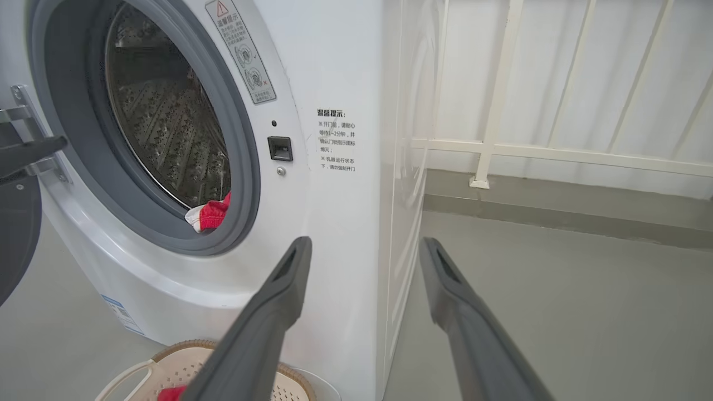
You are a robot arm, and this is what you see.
The depth at the surface at column 301, row 92 is 7.8 inches.
Looking at the surface at column 288, row 179 and the surface at column 547, row 274, what sits nearer the lens is the surface at column 288, row 179.
Out of the surface at column 304, row 216 and the surface at column 654, row 155, closest to the camera is the surface at column 304, row 216.
The distance between the camera and the surface at column 438, row 157 comes out to 48.1 inches.
The camera sees the surface at column 586, row 135 at a depth of 38.6 inches.
